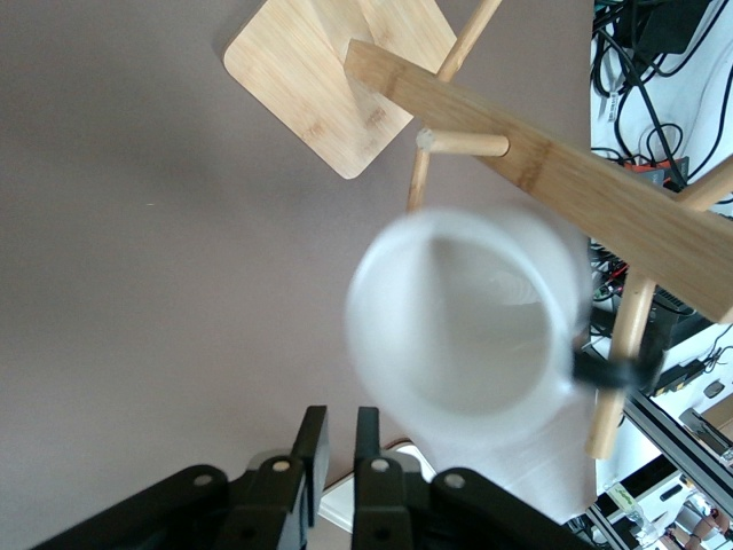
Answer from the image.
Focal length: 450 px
How much approach distance remains between the fingertips and the rack peg at (465, 143)? Use a full sentence.
The forward distance from the fingertips along the approach axis to the rack peg at (465, 143) is 4 cm.
For the tool to point directly at the rack peg at (465, 143), does it move up or down in the camera picture? Use a full sentence.
For the jaws to point directly at the rack peg at (465, 143), the camera frame direction is up.
how much left or right till im lined up with the rack peg at (465, 143)
Use a full sentence.
The left/right displacement of the rack peg at (465, 143) relative to the tool tip is 5 cm to the right.
